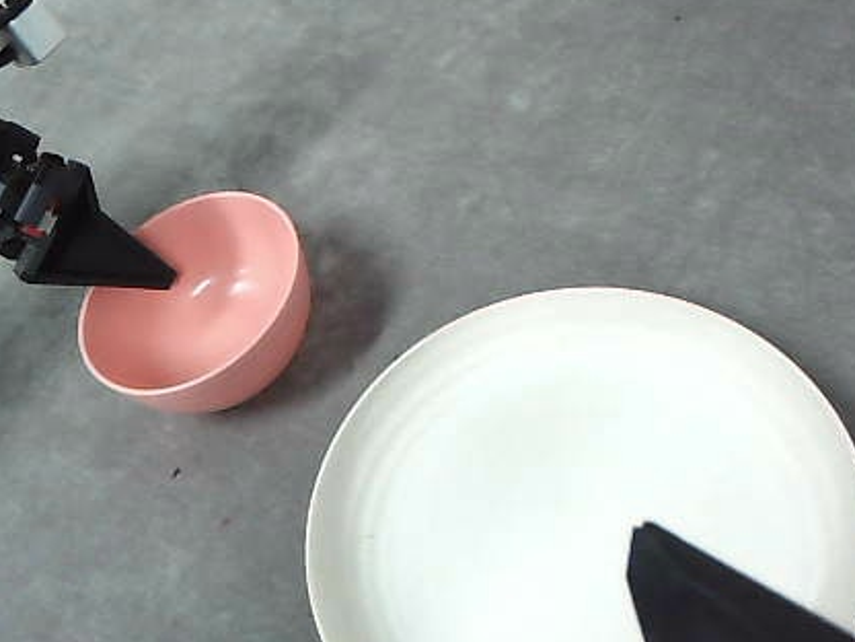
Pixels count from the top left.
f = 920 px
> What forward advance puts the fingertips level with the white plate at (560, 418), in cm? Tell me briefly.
The axial distance from the jaws to the white plate at (560, 418) is 24.0 centimetres.
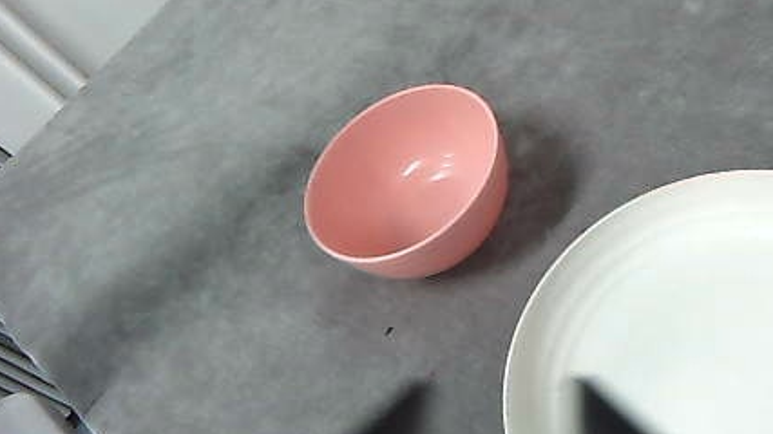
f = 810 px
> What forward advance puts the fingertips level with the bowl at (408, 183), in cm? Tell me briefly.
The axial distance from the jaws to the bowl at (408, 183) is 37.4 centimetres.
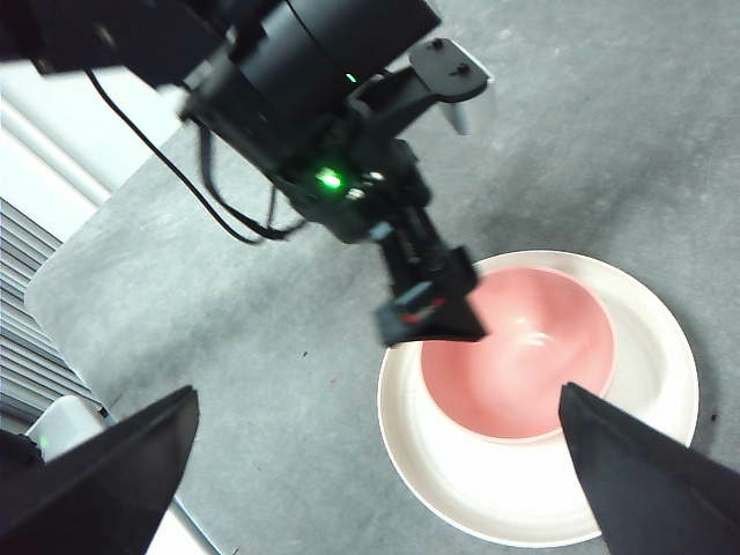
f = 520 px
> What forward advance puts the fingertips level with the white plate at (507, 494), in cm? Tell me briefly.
The axial distance from the jaws to the white plate at (507, 494) is 14.9 centimetres.
